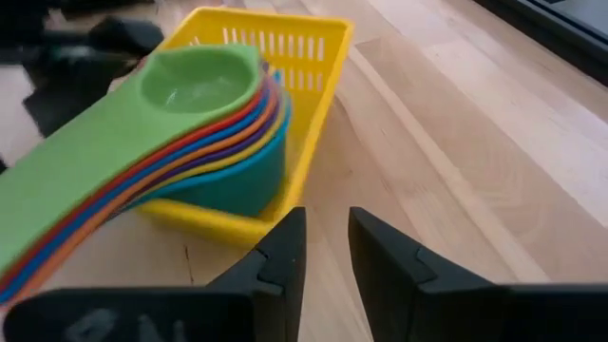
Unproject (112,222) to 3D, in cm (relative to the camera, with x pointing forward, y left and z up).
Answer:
(17.8, 11.1, -2.9)

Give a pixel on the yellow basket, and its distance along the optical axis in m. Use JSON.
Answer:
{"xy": [313, 57], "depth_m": 0.204}

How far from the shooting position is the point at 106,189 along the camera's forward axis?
0.12 m

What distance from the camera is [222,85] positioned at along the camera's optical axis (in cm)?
14.9

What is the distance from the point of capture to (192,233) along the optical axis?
0.563 ft

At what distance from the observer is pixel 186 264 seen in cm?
16.1

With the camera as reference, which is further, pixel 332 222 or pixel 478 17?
pixel 478 17

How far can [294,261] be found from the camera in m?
0.07

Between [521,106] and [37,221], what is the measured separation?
0.28m

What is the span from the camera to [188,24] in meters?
0.19

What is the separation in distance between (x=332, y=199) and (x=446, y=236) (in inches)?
2.52

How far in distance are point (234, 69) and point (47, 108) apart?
0.350 ft

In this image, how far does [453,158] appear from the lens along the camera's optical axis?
19.3 cm

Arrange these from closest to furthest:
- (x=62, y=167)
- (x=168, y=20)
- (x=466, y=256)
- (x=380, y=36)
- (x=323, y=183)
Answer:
(x=62, y=167) → (x=466, y=256) → (x=323, y=183) → (x=380, y=36) → (x=168, y=20)

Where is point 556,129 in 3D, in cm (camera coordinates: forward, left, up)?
(20.2, -16.7, 2.8)

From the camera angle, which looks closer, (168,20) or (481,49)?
(481,49)

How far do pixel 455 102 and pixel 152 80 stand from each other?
198 mm

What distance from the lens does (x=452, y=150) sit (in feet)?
0.65

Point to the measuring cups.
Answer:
(189, 85)
